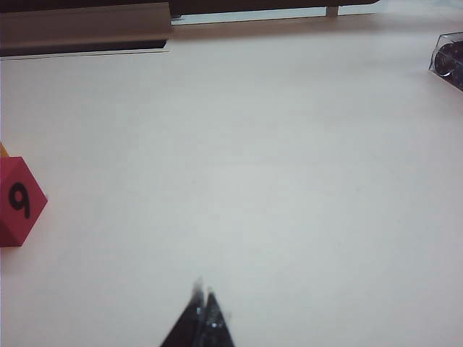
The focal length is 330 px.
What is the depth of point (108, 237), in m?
0.261
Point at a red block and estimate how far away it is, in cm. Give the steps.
Position in the image: (23, 200)
Endpoints: (23, 160), (23, 242)
Apparent size = 242 - 160 = 82 px
Physical size ≈ 6.6 cm
Depth = focal length · physical size / apparent size = 330 · 6.6 / 82 = 26.6 cm
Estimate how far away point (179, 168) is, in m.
0.325
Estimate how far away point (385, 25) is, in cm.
61.8
